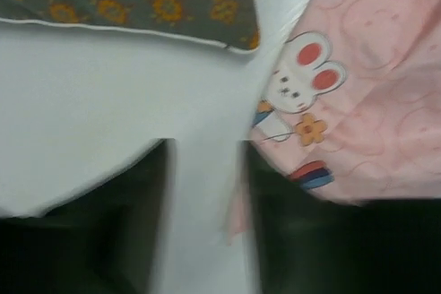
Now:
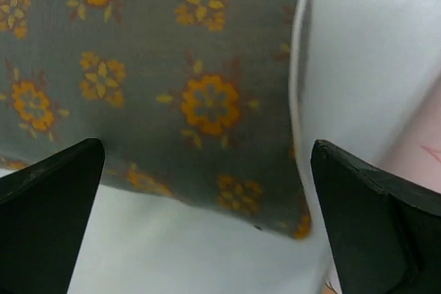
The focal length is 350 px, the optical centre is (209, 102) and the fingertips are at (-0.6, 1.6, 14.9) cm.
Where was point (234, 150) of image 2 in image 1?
out of view
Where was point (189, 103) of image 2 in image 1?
out of view
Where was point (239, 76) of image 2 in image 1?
out of view
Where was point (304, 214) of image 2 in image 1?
[256, 30]
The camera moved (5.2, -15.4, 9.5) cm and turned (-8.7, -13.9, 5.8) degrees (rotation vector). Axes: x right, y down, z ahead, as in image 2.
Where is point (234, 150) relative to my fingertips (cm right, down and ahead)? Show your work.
In image 1: out of view, so can't triangulate
Estimated depth ~ 14.1 cm
Right of the camera = (x - centre x) * depth / focal length = (234 - 209) * 14.1 / 350 = 1.0 cm
Down from the camera = (y - centre y) * depth / focal length = (150 - 102) * 14.1 / 350 = 1.9 cm
From the fingertips = (right, down, depth) - fingertips = (1.0, 1.9, 14.1) - (-0.6, 1.6, 14.9) = (1.6, 0.3, -0.8) cm
Between the fingers? yes
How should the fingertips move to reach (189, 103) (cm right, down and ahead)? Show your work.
In image 1: out of view, so can't triangulate
Estimated depth ~ 13.7 cm
Right of the camera = (x - centre x) * depth / focal length = (189 - 209) * 13.7 / 350 = -0.8 cm
Down from the camera = (y - centre y) * depth / focal length = (103 - 102) * 13.7 / 350 = 0.0 cm
From the fingertips = (right, down, depth) - fingertips = (-0.8, 0.0, 13.7) - (-0.6, 1.6, 14.9) = (-0.2, -1.6, -1.2) cm
Between the fingers? no
